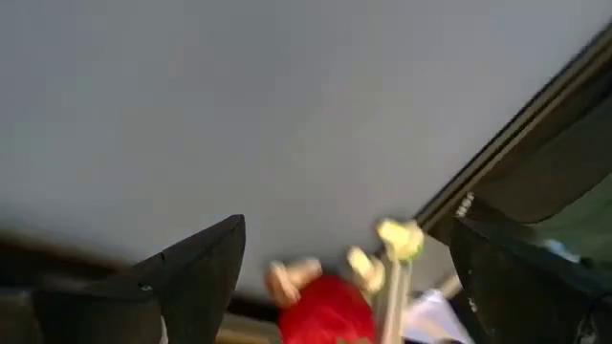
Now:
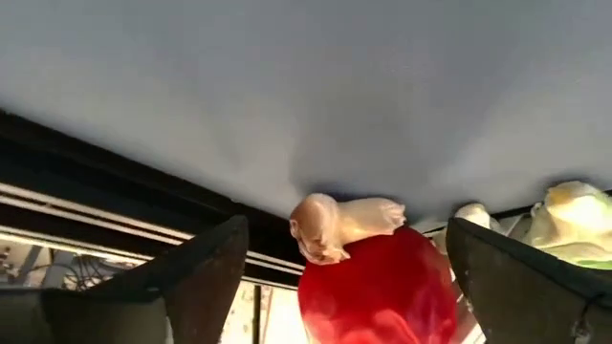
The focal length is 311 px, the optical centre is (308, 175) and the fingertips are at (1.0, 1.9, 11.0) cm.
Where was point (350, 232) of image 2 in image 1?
[297, 283]
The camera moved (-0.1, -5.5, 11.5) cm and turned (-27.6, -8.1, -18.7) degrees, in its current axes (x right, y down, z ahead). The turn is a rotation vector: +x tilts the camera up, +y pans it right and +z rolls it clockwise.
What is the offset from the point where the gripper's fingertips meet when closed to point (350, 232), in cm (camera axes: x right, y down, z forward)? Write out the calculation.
Same point in image 1: (297, 283)
Lens distortion: small
With the camera's turn undone = (297, 283) rotated by (27.6, 8.1, 18.7) degrees = (332, 130)
Disparity in y = 130 - 232 = -102 px
Pixels from centre = 130 - 175 = -45 px
Depth = (focal length * move down - pixels from centre * move ahead) / disparity = (311 * (-5.5) - (-45) * 11.5) / (-102) = (-1710.5 - (-517.5)) / (-102) = -1193 / (-102) = 11.7 cm
Right of the camera = (x - centre x) * depth / focal length = (350 - 308) * 11.7 / 311 = 1.6 cm
Down from the camera = (y - centre y) * depth / focal length = (232 - 175) * 11.7 / 311 = 2.1 cm
Offset = (right, down, depth) - fingertips = (1.6, 2.1, 11.7) - (1.0, 1.9, 11.0) = (0.6, 0.2, 0.7) cm
If I closed now, would that point be between the fingertips? maybe
